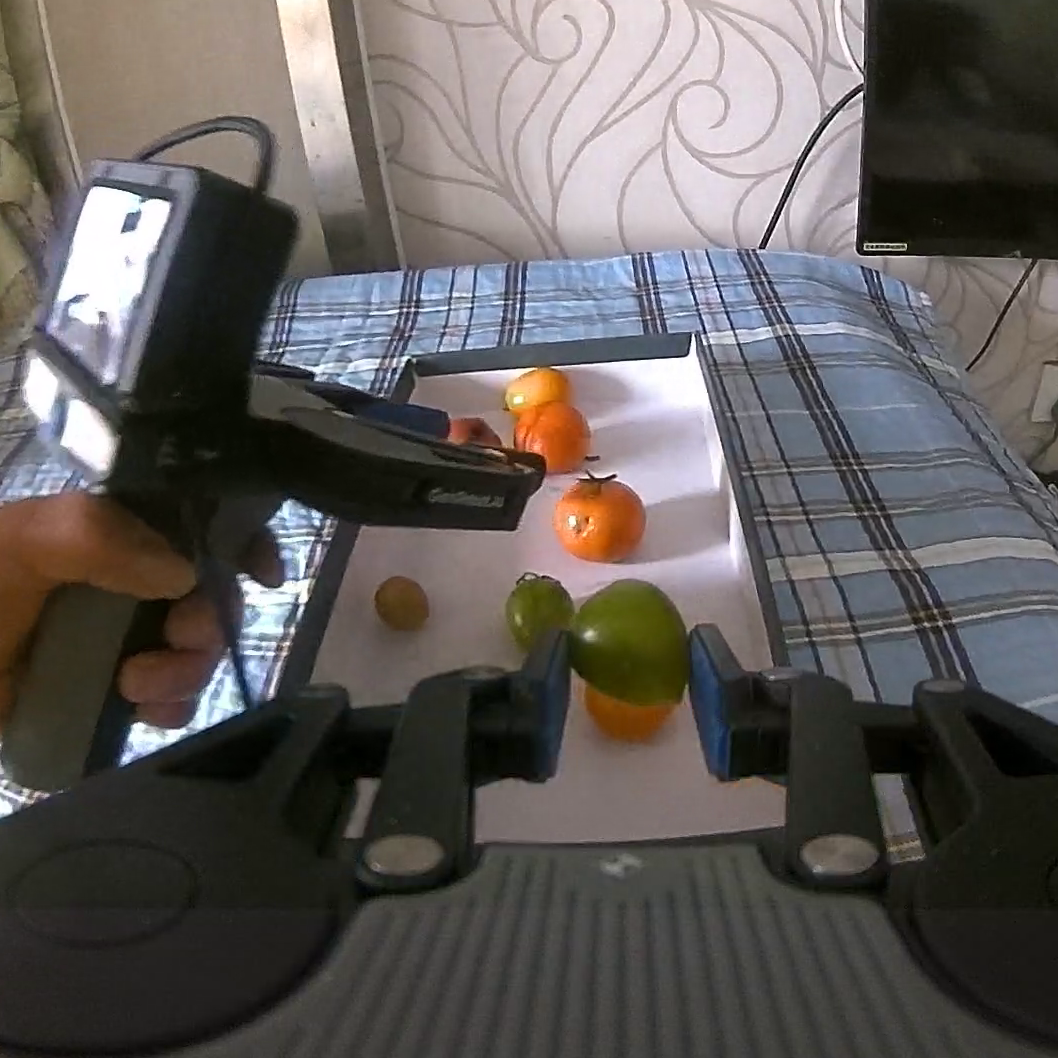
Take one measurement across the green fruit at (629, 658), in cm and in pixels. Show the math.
Physical size ≈ 2.3 cm
Edge pixels: (629, 579), (629, 702)
Size in the image = 702 − 579 = 123 px
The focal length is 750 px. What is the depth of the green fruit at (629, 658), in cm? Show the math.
Distance = focal length × physical size / size in the image = 750 × 2.3 / 123 = 14.0 cm
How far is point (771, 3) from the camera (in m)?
0.574
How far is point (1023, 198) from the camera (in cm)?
60.1
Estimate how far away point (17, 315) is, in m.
0.588
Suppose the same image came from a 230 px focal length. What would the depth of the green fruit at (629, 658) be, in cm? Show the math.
Distance = focal length × physical size / size in the image = 230 × 2.3 / 123 = 4.3 cm
